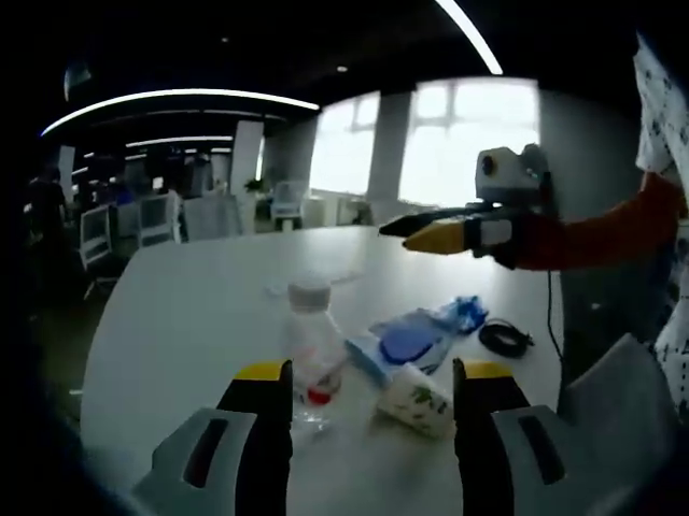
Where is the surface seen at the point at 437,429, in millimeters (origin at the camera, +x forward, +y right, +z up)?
(187, 75, -173)

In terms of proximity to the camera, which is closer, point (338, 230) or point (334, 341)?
point (334, 341)

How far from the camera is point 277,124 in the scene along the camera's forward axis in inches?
193.32

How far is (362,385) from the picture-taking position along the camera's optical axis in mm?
285

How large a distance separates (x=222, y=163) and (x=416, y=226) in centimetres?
612.1

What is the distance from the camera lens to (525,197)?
183mm

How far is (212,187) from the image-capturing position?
2.076 metres

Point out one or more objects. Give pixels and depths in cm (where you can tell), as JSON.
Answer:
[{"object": "white worktop", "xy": [182, 312], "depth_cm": 34.7}, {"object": "small water bottle", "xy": [310, 344]}, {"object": "black coiled cable", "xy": [503, 339]}, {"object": "orange sleeve", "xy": [592, 235]}]

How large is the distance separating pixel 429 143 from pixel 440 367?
2.880 m

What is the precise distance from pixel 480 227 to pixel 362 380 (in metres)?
0.250

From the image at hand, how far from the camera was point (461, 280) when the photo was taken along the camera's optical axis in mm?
728

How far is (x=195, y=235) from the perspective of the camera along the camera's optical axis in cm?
103.4

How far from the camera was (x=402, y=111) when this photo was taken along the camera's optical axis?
2.674 meters

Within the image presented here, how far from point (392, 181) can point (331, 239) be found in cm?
230.8

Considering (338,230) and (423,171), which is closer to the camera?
(338,230)

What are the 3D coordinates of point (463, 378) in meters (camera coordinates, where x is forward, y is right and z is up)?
(0.086, 0.043, -0.050)

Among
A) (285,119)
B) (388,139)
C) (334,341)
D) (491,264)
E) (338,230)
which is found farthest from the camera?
(285,119)

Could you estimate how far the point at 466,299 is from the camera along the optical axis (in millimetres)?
527
